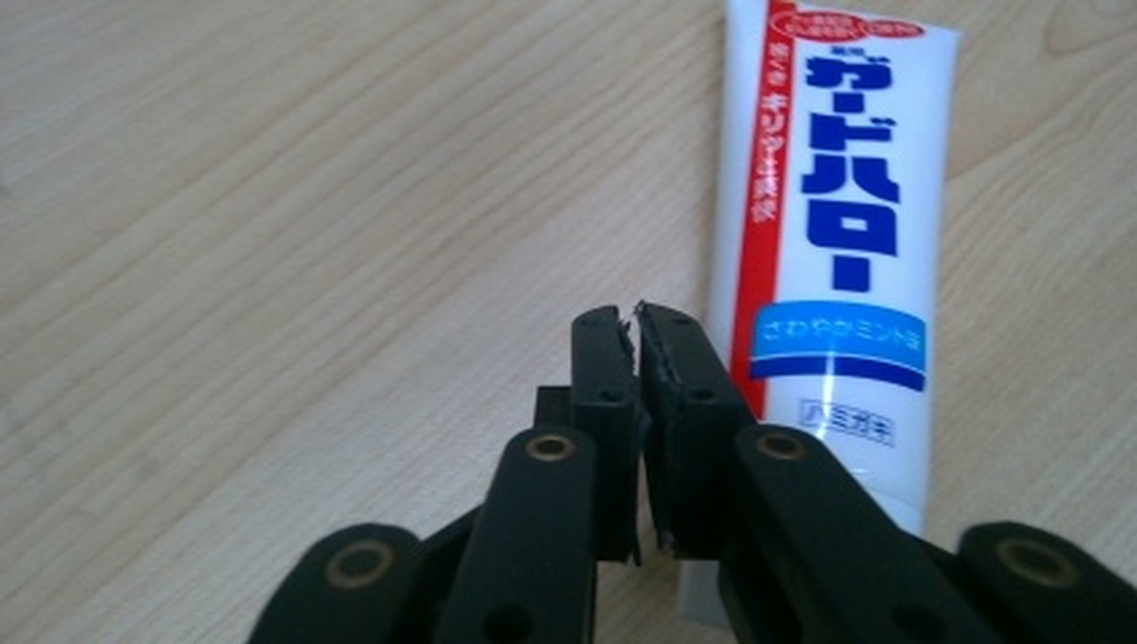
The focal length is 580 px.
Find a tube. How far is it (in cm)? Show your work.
Position in the image: (829, 229)
Edge pixels: (716, 258), (935, 272)
Size in pixels = sqrt((935 - 716)^2 + (272 - 258)^2) = 219 px
Physical size: about 4.4 cm
Distance = focal length * physical size / size in pixels = 580 * 4.4 / 219 = 11.7 cm
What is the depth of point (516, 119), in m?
0.16
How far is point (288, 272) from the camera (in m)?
0.15
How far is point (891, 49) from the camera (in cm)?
14.0
